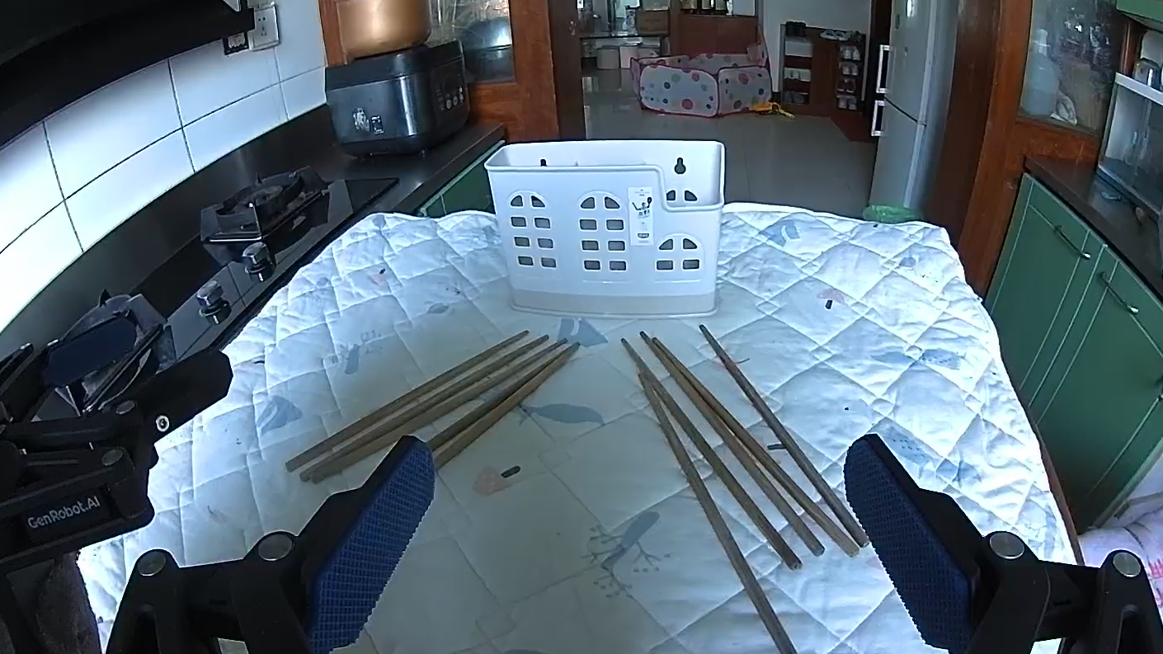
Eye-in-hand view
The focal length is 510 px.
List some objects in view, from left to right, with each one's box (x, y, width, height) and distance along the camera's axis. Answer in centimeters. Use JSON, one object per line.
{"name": "wooden chopstick", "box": [301, 336, 252, 145], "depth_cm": 34.4}
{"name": "green kitchen cabinet", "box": [417, 144, 85, 73], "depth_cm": 102.6}
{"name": "wooden chopstick", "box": [429, 342, 151, 126], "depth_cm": 34.0}
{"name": "white plastic basket", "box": [486, 140, 239, 176], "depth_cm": 41.0}
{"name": "polka dot playpen", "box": [632, 45, 141, 72], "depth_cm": 376.9}

